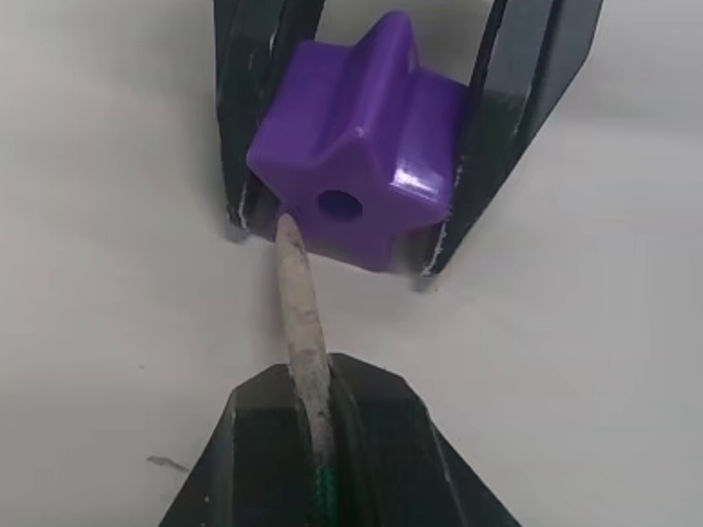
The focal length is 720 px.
From this photo, how wide is the purple ridged plastic block, in m? Digits only. Answer: 0.03
